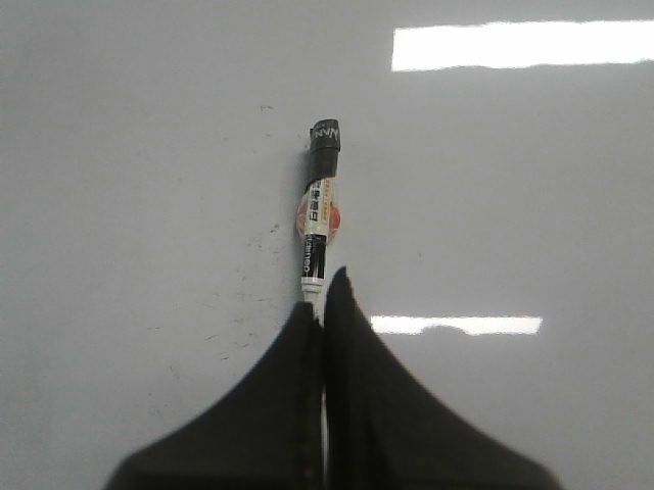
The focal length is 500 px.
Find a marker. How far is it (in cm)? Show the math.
Pixel: (321, 214)
Opposite edges: (317, 298), (320, 121)
Apparent size = √((320 - 317)² + (298 - 121)²) = 177 px
Physical size ≈ 11.9 cm
Depth = focal length × physical size / apparent size = 500 × 11.9 / 177 = 33.6 cm
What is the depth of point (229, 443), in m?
0.063
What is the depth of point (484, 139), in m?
0.365
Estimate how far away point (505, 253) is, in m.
0.345
